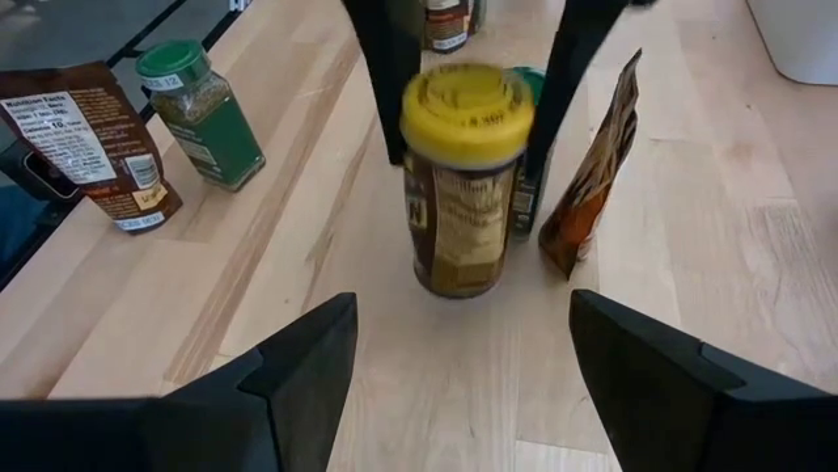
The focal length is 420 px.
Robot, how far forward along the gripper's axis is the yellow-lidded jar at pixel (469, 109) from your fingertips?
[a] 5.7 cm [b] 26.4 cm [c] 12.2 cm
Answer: [a]
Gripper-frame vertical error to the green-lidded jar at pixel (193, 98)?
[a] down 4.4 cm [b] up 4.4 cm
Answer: [b]
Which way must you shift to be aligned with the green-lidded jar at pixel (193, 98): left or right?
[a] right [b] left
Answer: [b]
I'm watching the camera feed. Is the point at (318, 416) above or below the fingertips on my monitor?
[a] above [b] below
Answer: [b]
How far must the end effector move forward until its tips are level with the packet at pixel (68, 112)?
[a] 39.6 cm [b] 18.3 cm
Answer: [b]
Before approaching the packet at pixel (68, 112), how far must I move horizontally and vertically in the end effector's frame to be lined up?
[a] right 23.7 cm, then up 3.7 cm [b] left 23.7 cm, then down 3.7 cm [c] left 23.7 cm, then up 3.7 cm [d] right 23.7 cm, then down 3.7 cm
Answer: [c]
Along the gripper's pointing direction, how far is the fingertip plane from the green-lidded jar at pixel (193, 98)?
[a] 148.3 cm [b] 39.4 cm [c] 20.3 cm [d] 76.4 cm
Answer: [c]
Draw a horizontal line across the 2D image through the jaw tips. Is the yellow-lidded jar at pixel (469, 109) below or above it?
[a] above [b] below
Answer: [a]
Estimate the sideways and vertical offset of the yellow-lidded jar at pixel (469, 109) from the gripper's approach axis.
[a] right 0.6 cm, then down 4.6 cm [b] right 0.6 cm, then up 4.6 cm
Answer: [b]
